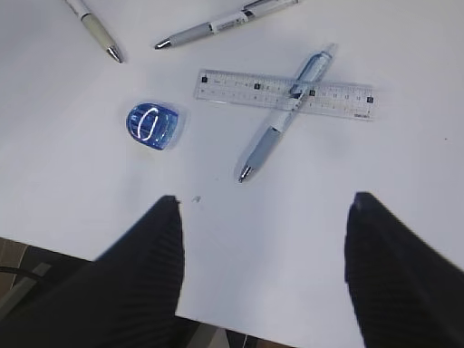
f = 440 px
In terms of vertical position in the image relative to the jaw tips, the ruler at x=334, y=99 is further up.
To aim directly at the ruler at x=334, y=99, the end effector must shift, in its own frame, down.
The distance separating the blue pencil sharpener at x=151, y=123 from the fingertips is 28.0 centimeters.
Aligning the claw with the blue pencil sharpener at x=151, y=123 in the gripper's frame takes 9.0 centimeters to the left and 9.3 centimeters down.
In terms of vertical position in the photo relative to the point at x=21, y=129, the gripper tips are further down.
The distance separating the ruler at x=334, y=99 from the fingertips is 28.2 centimeters.
